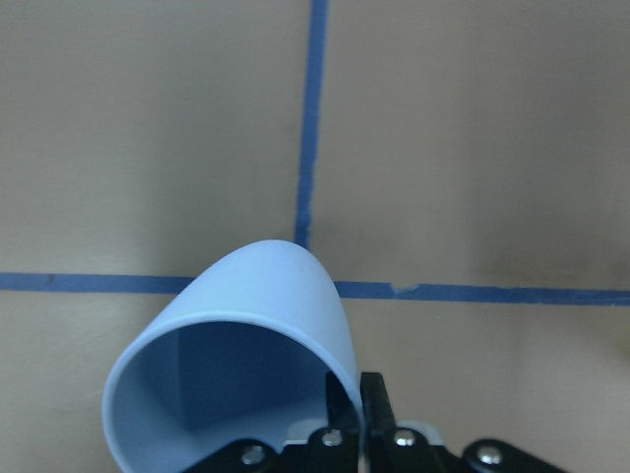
the point at x=11, y=408 or the point at x=383, y=409 farther away: The point at x=11, y=408
the point at x=316, y=203 camera depth: 25.3 cm
sensor-to-point at x=498, y=200 distance: 26.3 cm
the point at x=493, y=249 z distance from camera: 26.4 cm
the point at x=128, y=336 distance from lens: 24.8 cm
